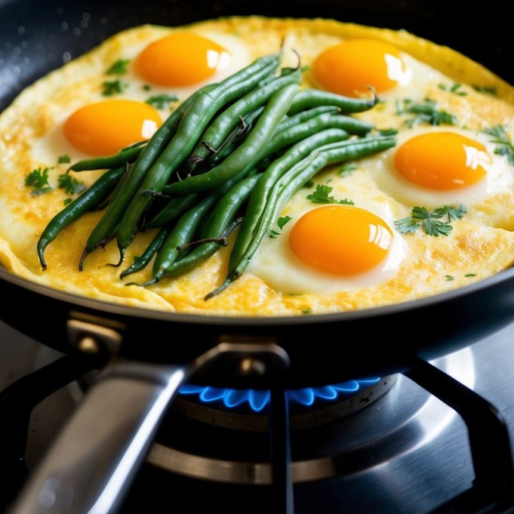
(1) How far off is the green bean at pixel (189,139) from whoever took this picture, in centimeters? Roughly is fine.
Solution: Somewhere near 61 centimeters.
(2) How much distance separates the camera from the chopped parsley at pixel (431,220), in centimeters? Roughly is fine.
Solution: Close to 61 centimeters.
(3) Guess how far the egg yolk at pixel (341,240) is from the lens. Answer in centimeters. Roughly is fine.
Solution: The egg yolk at pixel (341,240) sits about 58 centimeters away.
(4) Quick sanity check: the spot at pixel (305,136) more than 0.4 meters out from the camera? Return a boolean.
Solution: true
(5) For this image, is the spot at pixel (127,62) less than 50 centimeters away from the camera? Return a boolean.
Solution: false
